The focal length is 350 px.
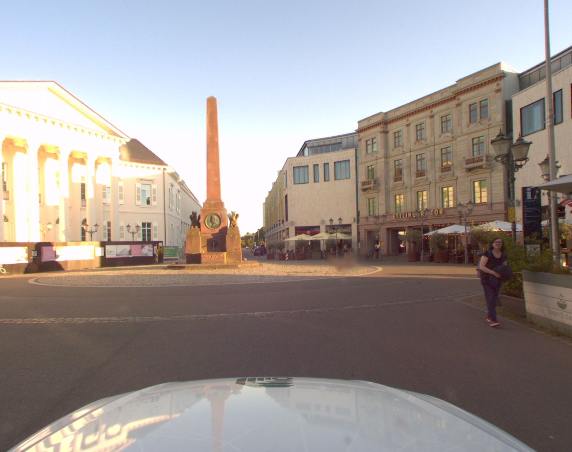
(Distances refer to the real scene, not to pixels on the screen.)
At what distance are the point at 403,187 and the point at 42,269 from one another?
37479mm

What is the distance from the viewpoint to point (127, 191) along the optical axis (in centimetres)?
4514

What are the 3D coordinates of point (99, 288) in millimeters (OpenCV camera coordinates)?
(-7182, 2377, 12703)

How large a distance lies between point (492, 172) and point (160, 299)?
109 feet

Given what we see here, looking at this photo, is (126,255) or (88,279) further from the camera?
(126,255)

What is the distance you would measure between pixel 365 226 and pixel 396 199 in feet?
16.5

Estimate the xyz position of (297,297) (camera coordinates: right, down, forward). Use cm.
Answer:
(29, 205, 998)

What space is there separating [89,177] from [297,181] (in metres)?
26.7

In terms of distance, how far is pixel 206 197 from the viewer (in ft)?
76.4

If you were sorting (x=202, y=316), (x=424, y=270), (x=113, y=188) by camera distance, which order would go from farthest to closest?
(x=113, y=188)
(x=424, y=270)
(x=202, y=316)

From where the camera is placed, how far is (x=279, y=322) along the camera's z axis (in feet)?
22.6

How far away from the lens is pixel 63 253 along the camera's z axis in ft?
97.0

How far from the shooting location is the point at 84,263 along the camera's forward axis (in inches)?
1232

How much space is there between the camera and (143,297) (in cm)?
1023

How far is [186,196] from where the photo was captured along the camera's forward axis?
69005mm

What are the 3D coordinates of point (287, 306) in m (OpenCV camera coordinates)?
(0.01, 1.99, 8.65)

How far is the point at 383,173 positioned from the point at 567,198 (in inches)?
1420

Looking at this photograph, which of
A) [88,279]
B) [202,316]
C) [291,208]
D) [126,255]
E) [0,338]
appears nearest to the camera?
[0,338]

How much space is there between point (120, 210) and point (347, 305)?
4262 cm

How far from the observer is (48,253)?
28298 millimetres

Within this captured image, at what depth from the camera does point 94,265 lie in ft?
105

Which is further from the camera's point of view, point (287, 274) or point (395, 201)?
point (395, 201)
